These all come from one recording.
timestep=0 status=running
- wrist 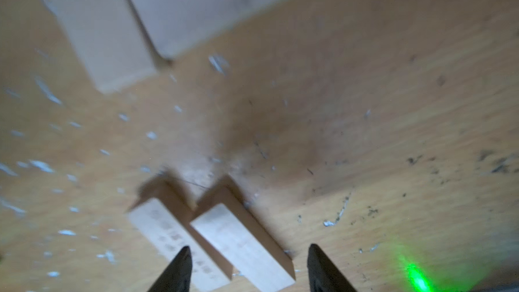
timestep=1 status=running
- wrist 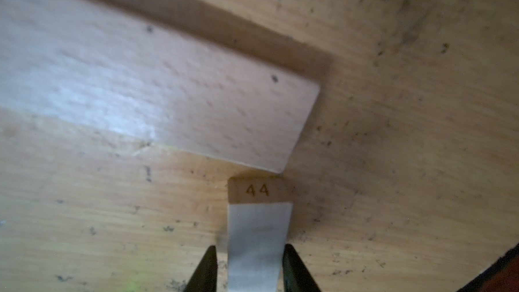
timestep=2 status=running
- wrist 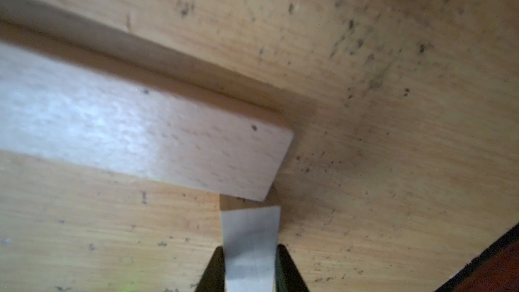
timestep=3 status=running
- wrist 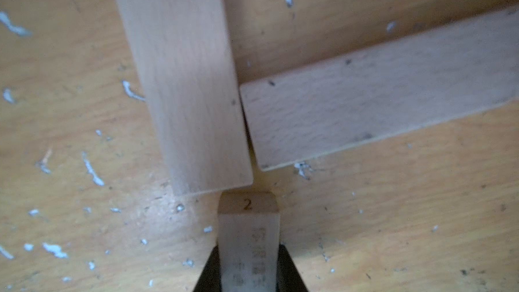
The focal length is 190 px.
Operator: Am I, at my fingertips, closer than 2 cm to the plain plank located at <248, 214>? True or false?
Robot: false
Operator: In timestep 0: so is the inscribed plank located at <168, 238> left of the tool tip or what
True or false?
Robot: true
